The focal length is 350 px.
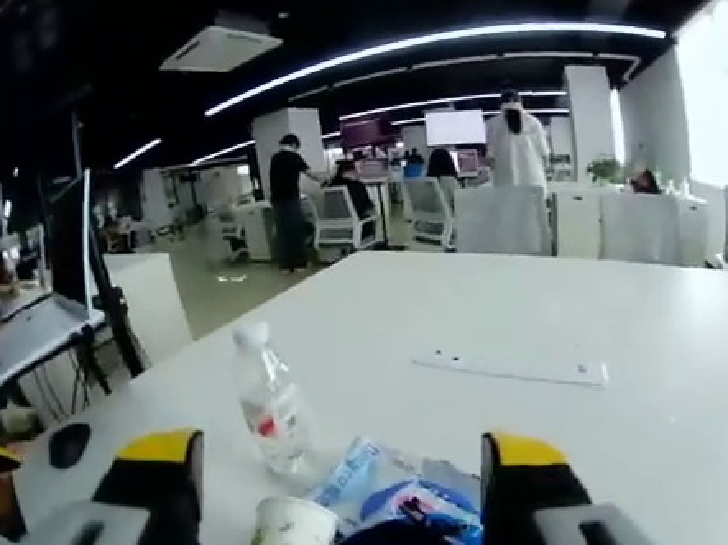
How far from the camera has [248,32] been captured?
2.40 m

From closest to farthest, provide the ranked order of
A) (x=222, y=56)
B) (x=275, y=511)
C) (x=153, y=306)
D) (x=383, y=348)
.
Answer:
1. (x=275, y=511)
2. (x=383, y=348)
3. (x=153, y=306)
4. (x=222, y=56)

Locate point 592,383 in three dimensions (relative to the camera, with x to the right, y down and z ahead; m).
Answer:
(0.320, 0.148, 0.384)

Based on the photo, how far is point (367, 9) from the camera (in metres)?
2.75

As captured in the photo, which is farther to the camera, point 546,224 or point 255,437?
point 546,224

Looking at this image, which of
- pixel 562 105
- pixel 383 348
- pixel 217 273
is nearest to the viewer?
pixel 383 348

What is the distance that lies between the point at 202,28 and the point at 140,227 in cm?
391.9

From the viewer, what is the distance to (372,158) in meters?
3.67

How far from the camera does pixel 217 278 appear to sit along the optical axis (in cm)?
402.6

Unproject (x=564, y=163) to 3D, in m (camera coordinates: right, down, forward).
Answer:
(3.365, -1.832, 4.858)

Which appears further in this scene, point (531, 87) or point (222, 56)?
point (531, 87)

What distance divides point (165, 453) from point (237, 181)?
19.450ft

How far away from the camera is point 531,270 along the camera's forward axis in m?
0.83

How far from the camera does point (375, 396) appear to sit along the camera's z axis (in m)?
0.45

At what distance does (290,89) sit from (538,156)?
4.56 meters

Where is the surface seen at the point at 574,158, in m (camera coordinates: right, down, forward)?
(3.297, -1.788, 4.445)

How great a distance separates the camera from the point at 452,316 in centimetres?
65.2

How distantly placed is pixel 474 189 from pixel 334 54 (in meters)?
3.38

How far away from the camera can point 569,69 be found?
3.95m

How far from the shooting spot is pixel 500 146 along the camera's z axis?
2298 mm

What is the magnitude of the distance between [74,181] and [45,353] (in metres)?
0.30

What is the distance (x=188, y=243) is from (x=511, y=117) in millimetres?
4944

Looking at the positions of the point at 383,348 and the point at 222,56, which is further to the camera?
the point at 222,56
